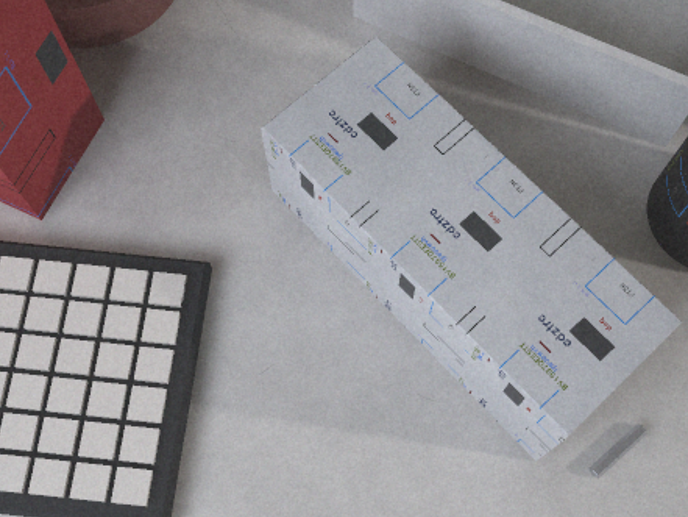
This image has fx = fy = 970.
* **depth reading for the spot at (81, 99) (mm):** 491
* **less depth (the spot at (309, 274) vs the spot at (585, 311)):** spot at (585, 311)
* **the spot at (42, 39) distance to camera (mm):** 434
